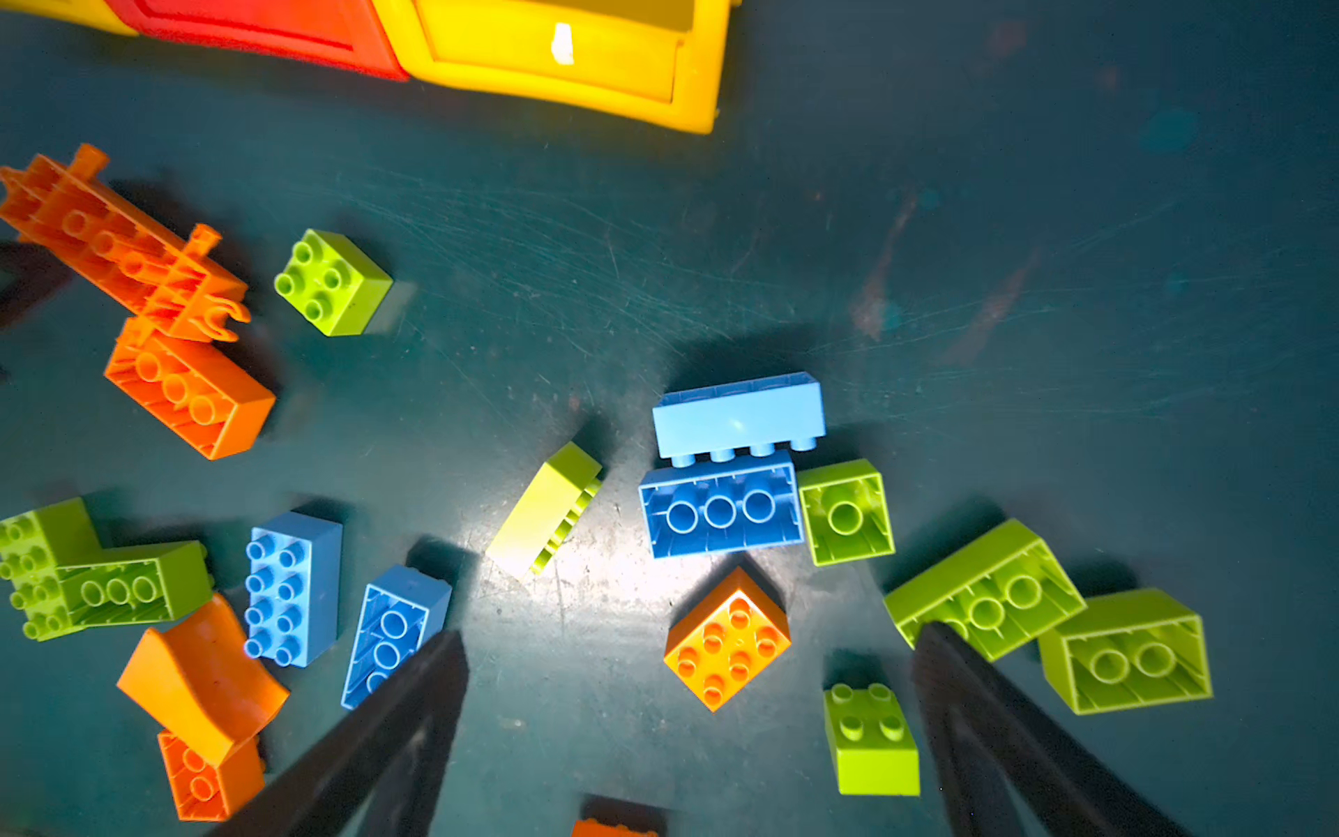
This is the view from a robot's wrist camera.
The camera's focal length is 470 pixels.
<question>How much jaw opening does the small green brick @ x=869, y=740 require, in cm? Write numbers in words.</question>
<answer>three centimetres</answer>
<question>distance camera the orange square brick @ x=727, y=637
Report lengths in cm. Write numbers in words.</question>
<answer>twenty centimetres</answer>
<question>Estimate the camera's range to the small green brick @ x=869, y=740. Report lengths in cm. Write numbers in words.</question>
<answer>nineteen centimetres</answer>
